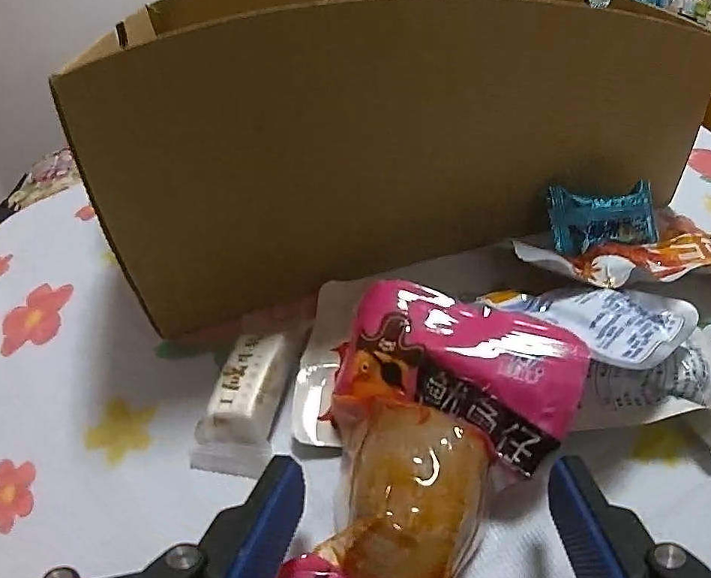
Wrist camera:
Compute the depth of point (667, 475) in camera coordinates. No need to be exact.
13 centimetres, roughly.
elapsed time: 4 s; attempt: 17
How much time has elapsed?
4 seconds have elapsed.
Tell me how far it is between the point near (59, 417) and the teal candy wrapper near (599, 215). No need to be exact.
Roughly 26 centimetres.
Point (564, 527) vs the pink snack pouch near (434, 402): is the first one nearer the camera? Yes or no?
yes
How far from the camera would you say the teal candy wrapper near (599, 215) is? No need to be exact.
I'd estimate 19 centimetres.
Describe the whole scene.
A brown cardboard box with an open top stands on a white cloth printed with red and yellow flowers. Several wrapped snacks lie in front of it, including a pink package with a clear section showing brown food. Two dark gripper fingers with blue inner sides reach in from the bottom edge.
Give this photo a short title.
Packaged Snacks Beside a Cardboard Box
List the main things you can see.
cardboard box, wrapped snacks, floral cloth, gripper fingers
